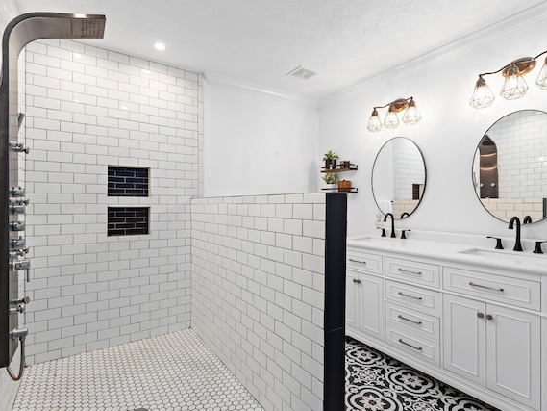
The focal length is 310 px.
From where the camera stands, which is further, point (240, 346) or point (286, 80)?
point (286, 80)

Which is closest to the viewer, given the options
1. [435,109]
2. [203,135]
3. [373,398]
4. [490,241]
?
[373,398]

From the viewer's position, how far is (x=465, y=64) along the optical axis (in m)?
2.61

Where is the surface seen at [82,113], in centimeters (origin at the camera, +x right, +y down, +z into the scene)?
(-169, -82, 275)

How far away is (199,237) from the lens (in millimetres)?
3066

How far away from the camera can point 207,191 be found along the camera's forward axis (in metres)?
3.44

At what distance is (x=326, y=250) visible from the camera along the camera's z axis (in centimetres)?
145

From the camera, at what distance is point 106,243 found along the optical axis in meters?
2.86

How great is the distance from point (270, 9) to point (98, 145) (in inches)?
74.9

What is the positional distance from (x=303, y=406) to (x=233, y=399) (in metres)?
0.68

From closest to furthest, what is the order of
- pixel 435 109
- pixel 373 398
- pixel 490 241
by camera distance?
pixel 373 398
pixel 490 241
pixel 435 109

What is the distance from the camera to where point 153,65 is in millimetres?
3113

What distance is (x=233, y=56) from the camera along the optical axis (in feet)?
9.94

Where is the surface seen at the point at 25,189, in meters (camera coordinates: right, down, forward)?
(-1.98, -0.13, 2.49)

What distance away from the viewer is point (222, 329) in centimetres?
255

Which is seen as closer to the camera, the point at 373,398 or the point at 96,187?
the point at 373,398

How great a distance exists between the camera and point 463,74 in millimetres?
2632

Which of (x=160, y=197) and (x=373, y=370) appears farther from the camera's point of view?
(x=160, y=197)

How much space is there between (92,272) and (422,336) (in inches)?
111

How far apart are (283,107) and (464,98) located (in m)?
2.11

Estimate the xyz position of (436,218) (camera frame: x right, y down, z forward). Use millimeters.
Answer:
(1535, 117, 2827)

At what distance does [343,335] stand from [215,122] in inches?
108

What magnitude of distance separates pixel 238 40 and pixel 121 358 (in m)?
2.95
